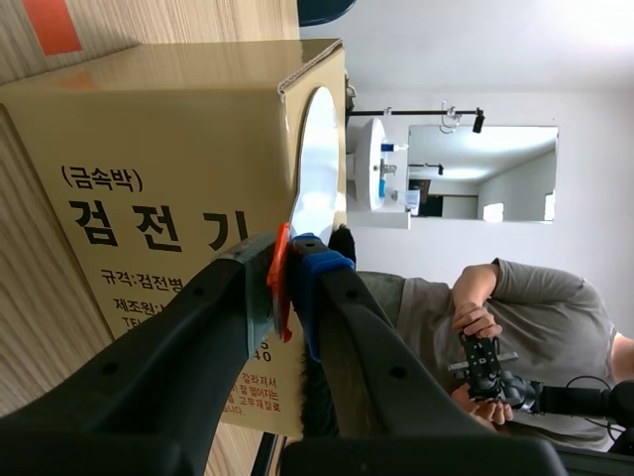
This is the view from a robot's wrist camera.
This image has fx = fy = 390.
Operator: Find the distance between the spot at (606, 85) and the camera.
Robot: It's 208.2 centimeters away.
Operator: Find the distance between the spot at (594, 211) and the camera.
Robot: It's 218.6 centimeters away.
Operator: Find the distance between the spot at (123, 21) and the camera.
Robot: It's 19.8 centimeters away.
